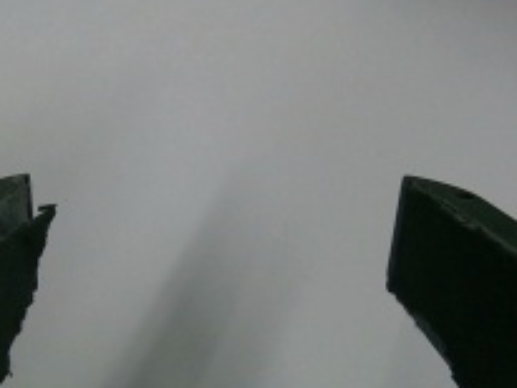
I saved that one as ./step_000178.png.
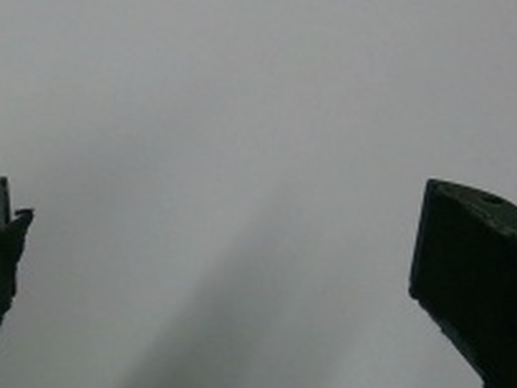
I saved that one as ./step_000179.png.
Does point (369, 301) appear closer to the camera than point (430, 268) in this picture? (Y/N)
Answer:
N
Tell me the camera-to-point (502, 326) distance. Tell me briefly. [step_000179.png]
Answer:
Maybe 0.085 metres.
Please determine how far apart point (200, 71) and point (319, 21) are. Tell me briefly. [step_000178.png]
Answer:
Just about 0.065 metres.
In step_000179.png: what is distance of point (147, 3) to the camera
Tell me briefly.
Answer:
Approximately 0.221 metres.
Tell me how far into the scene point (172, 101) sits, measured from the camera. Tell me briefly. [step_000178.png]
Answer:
Looks like 0.203 metres.
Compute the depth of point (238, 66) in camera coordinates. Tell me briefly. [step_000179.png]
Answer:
Point (238, 66) sits about 0.214 metres away.
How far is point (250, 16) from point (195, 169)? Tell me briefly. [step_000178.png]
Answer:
About 0.084 metres, straight-line.
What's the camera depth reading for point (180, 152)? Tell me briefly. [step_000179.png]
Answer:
Its depth is about 0.186 metres.
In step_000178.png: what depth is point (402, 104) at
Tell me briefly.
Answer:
It's about 0.234 metres away.
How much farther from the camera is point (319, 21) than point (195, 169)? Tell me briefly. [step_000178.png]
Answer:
Depth difference is 0.054 metres.
